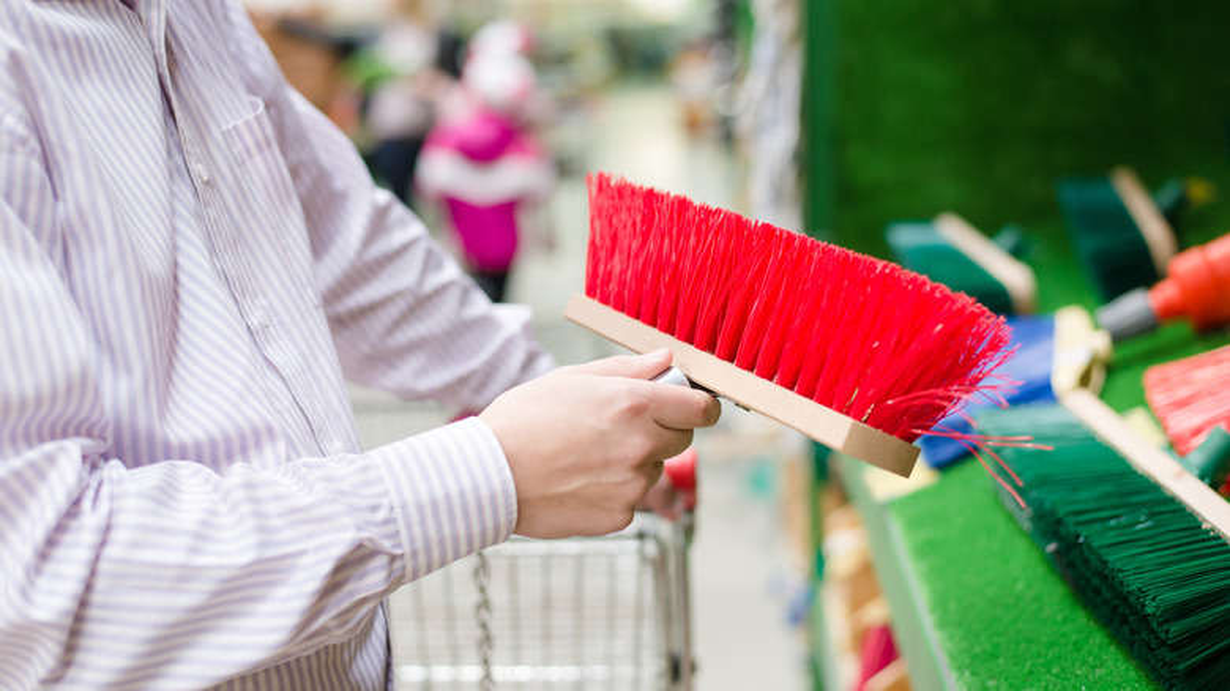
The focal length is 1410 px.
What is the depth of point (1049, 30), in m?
1.714
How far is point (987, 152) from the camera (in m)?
1.776
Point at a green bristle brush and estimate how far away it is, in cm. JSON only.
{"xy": [965, 261], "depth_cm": 147.0}
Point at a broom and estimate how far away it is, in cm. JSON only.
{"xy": [786, 322], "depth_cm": 94.6}
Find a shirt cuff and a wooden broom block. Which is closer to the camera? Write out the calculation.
Shirt cuff: at (450, 494), depth ≈ 83.9 cm
Wooden broom block: at (751, 390), depth ≈ 94.1 cm
Compare the depths: 83.9 < 94.1
Closer to the camera: shirt cuff
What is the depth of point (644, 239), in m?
1.004
